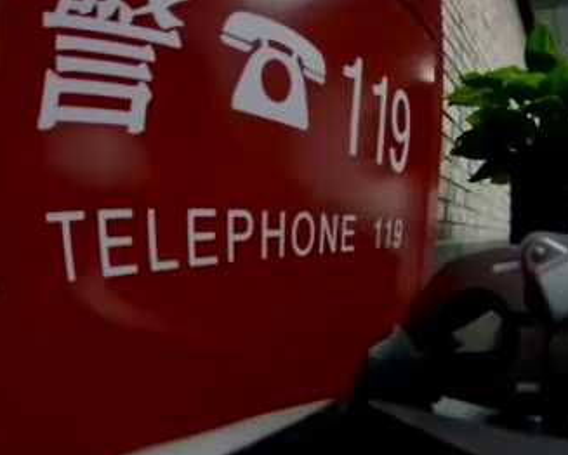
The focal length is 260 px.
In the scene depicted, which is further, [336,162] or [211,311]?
[336,162]

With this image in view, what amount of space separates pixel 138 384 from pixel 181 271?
0.039 m

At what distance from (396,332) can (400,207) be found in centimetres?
8.1

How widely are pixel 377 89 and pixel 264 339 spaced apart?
137mm

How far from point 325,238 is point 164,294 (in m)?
0.070

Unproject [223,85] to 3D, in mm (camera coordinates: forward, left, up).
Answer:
(84, 21, 46)

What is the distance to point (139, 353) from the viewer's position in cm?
7.3

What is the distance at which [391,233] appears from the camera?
15.2 cm

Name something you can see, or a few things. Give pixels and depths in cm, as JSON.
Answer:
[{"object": "brick wall", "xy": [473, 40], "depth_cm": 73.9}]

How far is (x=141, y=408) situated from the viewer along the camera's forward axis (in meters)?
0.071

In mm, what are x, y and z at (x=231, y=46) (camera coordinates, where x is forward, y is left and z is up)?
(84, 19, 61)

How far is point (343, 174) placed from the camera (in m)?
0.121

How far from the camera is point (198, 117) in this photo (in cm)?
8.1

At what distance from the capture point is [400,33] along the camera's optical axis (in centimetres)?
14.1

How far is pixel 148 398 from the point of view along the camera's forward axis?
73 mm

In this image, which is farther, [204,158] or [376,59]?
[376,59]

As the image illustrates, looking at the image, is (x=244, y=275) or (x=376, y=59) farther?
(x=376, y=59)

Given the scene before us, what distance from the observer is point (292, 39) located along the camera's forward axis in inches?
3.82
